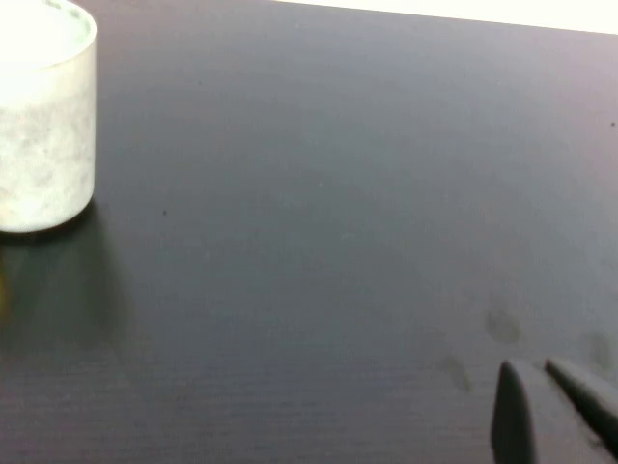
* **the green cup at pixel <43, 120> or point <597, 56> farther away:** point <597, 56>
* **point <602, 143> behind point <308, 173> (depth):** 5.4 cm
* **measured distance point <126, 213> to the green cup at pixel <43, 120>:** 5.7 cm
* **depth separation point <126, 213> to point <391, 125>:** 8.8 cm
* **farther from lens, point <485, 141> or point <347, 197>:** point <485, 141>
